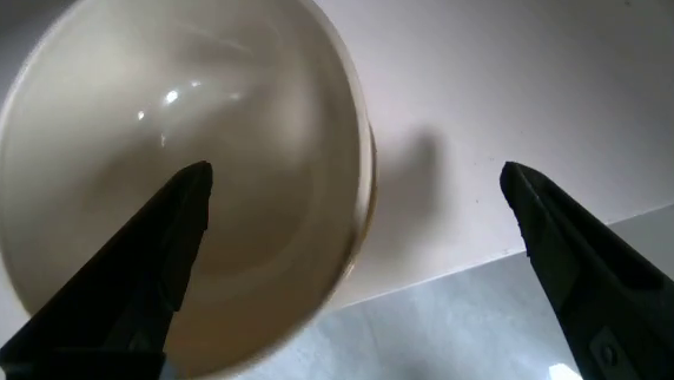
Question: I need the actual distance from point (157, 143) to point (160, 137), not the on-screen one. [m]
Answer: 0.003 meters

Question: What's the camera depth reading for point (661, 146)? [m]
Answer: 0.181 meters

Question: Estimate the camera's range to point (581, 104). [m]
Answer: 0.187 meters

